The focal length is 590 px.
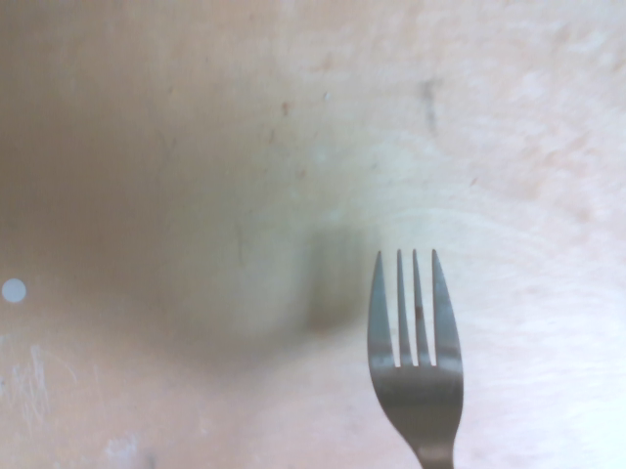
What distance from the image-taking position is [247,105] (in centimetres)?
20.5

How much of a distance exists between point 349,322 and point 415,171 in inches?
2.27

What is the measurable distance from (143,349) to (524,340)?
5.19 inches

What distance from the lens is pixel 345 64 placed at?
206 mm

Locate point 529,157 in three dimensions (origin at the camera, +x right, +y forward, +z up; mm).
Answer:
(75, 209, 25)

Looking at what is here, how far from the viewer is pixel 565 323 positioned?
0.687ft

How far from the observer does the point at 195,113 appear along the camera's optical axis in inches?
8.03

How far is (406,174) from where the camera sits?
0.679ft

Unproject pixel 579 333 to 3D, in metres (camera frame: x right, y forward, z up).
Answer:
(0.093, 0.210, -0.036)

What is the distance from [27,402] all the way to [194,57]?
12.9 cm

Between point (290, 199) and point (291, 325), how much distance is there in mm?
44

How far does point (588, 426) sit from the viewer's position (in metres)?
0.209

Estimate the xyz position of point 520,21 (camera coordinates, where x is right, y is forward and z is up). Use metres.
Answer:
(0.071, 0.207, 0.072)

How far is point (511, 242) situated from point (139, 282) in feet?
0.424

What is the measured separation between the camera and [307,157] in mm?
206

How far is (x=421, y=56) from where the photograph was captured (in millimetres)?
207

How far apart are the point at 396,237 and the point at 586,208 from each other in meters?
0.067

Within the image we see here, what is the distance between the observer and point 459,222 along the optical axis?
20.8 centimetres
